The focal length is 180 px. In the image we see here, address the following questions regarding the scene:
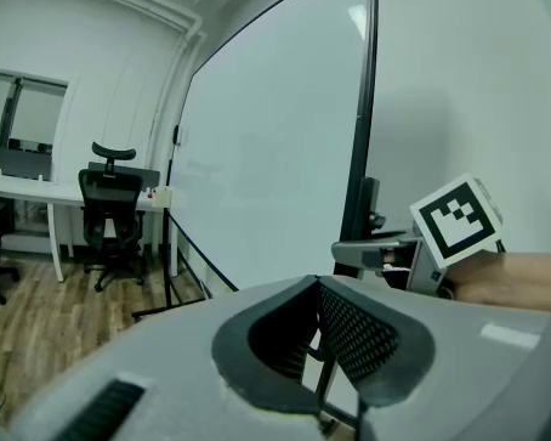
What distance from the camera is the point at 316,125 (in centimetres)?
27.8

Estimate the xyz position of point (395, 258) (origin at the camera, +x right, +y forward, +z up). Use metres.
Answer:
(0.130, 0.178, -0.047)

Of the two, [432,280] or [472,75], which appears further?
[472,75]

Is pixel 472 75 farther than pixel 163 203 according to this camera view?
No

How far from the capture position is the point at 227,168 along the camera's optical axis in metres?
0.499

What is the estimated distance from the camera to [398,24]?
359mm

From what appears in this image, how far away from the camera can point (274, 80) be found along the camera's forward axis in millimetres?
351

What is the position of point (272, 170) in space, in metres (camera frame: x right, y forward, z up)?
(-0.008, 0.355, 0.097)

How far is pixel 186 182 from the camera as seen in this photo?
0.805m

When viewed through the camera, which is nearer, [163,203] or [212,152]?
[212,152]

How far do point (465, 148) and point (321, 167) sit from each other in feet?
1.471

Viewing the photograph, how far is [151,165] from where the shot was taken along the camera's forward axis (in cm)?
197.4

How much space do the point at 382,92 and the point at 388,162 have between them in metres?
0.262

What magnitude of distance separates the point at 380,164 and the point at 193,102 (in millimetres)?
976

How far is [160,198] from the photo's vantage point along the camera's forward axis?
3.371ft

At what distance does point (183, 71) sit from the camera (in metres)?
1.872

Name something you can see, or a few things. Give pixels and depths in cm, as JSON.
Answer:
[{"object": "board", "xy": [267, 122], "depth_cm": 36.9}, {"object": "post", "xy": [365, 97], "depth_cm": 19.8}]

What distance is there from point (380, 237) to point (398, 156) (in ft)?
1.286
